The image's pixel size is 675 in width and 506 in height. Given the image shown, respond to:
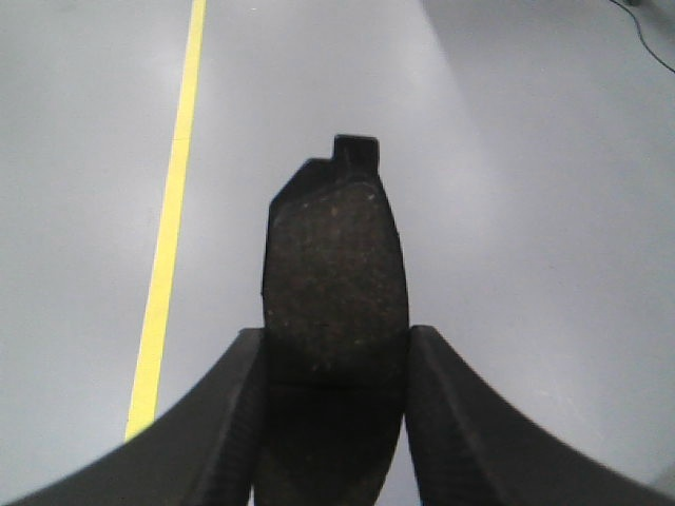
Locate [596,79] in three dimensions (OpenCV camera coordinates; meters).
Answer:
(0.927, -0.561, 1.875)

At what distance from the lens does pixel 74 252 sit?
4.616 feet

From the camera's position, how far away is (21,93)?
1.94 meters

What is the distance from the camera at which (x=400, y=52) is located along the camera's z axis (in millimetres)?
2051

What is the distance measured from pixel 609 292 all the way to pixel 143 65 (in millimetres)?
1780

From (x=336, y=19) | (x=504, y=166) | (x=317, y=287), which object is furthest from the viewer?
(x=336, y=19)

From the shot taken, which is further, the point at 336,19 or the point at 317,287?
the point at 336,19

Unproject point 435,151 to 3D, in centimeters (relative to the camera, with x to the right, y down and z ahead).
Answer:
(31.2, -26.9, 164.7)

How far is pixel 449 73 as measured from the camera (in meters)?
1.94

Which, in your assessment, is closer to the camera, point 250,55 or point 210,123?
point 210,123

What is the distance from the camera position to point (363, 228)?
0.408 feet

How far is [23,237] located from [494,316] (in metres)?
1.27

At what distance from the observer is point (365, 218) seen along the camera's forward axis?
125 millimetres

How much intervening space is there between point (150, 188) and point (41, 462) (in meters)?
0.79

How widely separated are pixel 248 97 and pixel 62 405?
1177mm

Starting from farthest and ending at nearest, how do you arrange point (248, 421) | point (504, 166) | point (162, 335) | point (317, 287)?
point (504, 166) > point (162, 335) > point (317, 287) > point (248, 421)

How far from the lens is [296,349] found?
0.12 metres

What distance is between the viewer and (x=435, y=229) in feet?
4.68

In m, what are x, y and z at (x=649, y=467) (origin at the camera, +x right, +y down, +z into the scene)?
(0.598, 0.443, 1.005)

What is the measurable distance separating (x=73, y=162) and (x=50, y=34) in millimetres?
939

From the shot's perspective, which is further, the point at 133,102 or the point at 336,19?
the point at 336,19

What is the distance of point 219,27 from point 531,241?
1.61 metres

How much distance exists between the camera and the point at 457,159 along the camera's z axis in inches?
63.64
